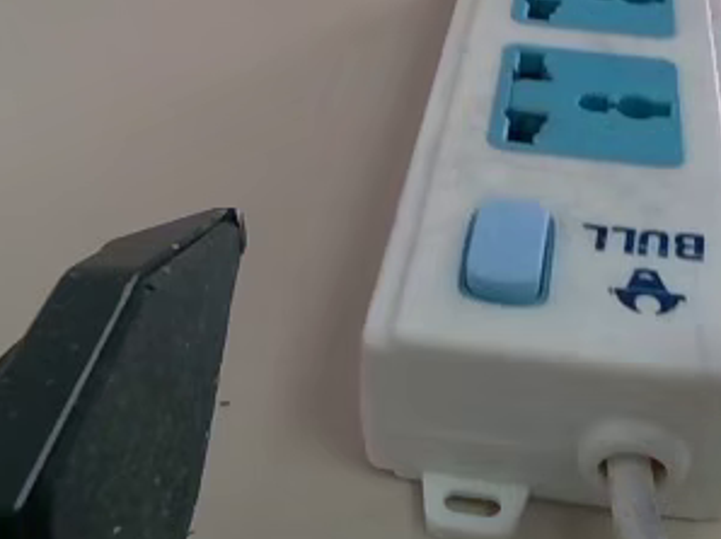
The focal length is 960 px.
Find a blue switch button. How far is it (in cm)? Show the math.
Position in the image: (506, 252)
Opposite edges: (464, 246), (551, 257)
Size in the image = sqrt((551 - 464)^2 + (257 - 246)^2) = 88 px
Actual size ≈ 1.2 cm
Distance from the camera = focal length * actual size / size in the image = 960 * 1.2 / 88 = 13.1 cm
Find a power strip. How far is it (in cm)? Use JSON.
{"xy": [577, 216], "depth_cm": 14.5}
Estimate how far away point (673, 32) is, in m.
0.184
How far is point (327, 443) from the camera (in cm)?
15.2
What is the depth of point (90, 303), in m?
0.074
